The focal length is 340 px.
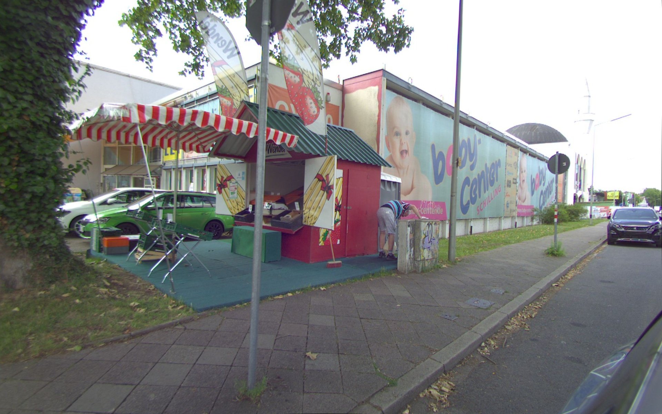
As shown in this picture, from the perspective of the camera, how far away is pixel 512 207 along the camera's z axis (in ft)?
99.4

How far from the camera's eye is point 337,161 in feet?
19.5

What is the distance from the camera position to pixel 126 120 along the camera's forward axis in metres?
3.90

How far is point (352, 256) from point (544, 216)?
26847 mm

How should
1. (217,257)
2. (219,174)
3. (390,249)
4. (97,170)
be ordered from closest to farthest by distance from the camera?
1. (217,257)
2. (390,249)
3. (219,174)
4. (97,170)

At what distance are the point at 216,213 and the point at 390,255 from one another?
445cm

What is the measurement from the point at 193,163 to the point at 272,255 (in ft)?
38.5

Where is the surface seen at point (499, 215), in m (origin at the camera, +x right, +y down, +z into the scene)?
(13.93, 0.93, 27.65)

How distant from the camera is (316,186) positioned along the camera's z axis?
6366 mm

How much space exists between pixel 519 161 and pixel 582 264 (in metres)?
25.3

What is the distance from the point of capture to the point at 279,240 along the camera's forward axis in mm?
7108

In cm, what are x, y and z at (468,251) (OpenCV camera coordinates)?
(407, 133, 979)

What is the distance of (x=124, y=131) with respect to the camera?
22.4ft

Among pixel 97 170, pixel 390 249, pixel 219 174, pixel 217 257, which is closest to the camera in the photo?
pixel 217 257

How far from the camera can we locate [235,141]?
776 cm

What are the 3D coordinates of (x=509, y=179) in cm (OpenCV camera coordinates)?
(1559, -195, 2921)

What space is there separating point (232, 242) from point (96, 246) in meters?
2.67

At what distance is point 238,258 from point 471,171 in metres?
20.0

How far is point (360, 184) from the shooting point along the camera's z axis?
7.59 metres

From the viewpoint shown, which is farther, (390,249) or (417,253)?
(390,249)

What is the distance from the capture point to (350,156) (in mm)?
7243

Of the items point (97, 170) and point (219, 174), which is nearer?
point (219, 174)

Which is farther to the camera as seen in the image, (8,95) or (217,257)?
(217,257)
